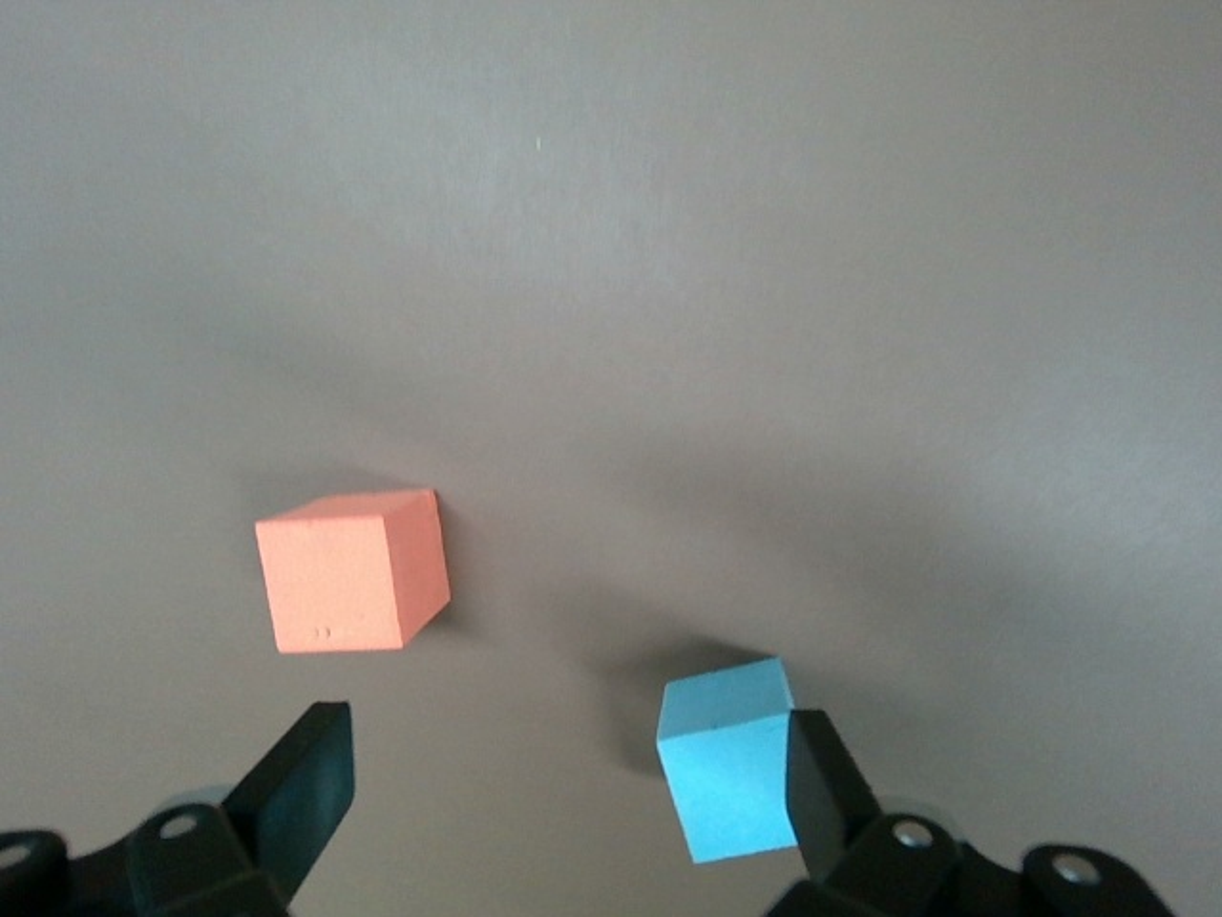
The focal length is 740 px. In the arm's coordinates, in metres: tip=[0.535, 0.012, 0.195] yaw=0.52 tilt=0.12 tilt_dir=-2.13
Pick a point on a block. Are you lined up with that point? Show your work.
Block: pixel (354, 562)
Going straight down, the gripper lands at: (639, 534)
Offset right in the image ≈ -0.118 m
Offset up in the image ≈ 0.001 m
Image right, in the arm's axes = (cos(yaw), sin(yaw)) = (cos(0.52), sin(0.52)) = (0.868, 0.497)
Image up, in the arm's axes = (-sin(yaw), cos(yaw)) = (-0.497, 0.868)
Move = offset right * image right + offset up * image up = -0.118 * (0.868, 0.497) + 0.001 * (-0.497, 0.868) = (-0.103, -0.058) m
Target = tip + move = (0.535, 0.012) + (-0.103, -0.058) = (0.432, -0.046) m
Length of the move = sqrt((-0.103)^2 + (-0.058)^2) = 0.118 m
Lined up (within 0.02 m)? 0.118 >= 0.02, so no
